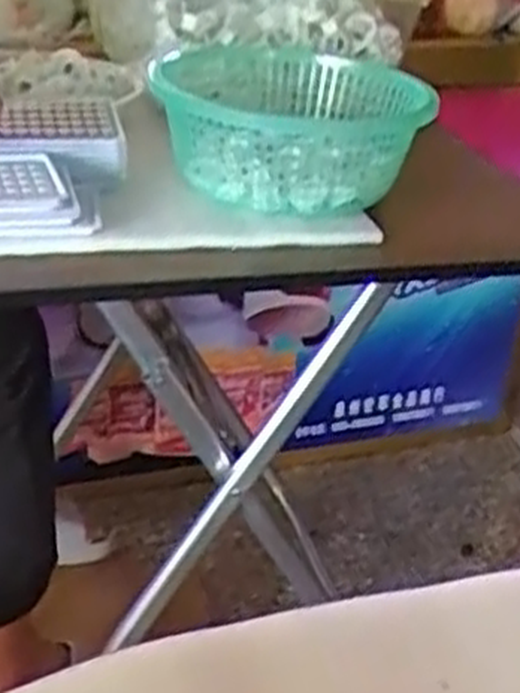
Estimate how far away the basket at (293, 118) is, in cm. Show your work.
Opposite edges: (147, 85), (439, 100)
Physical span ~ 26.0 cm
Apparent span = sqrt((439 - 147)**2 + (100 - 85)**2) = 292 px
Focal length ~ 990 px
Depth = focal length * physical span / apparent span = 990 * 26.0 / 292 = 88.2 cm
